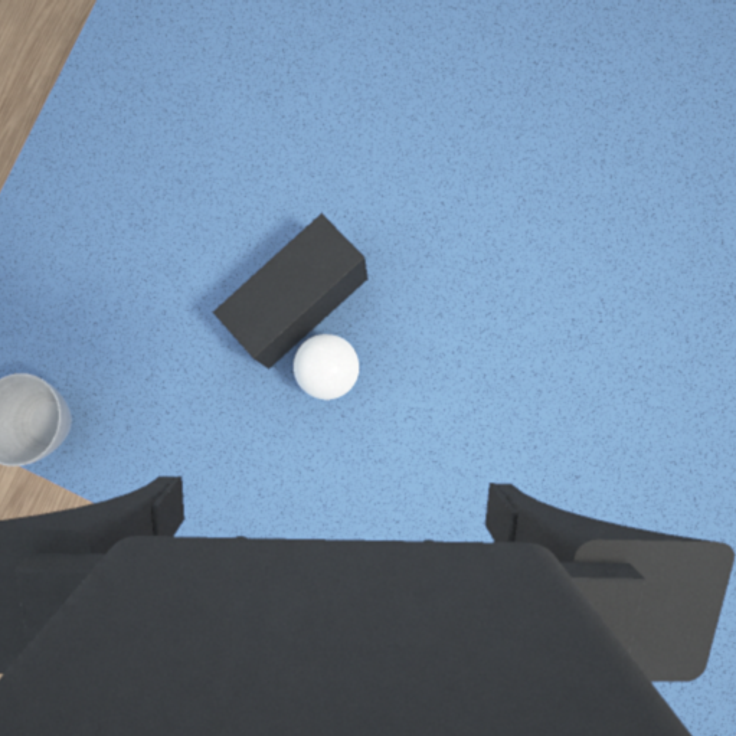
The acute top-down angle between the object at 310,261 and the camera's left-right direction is 42 degrees.
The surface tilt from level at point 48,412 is 0 degrees.
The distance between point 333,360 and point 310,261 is 0.105 metres.
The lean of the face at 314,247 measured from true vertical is 90 degrees.
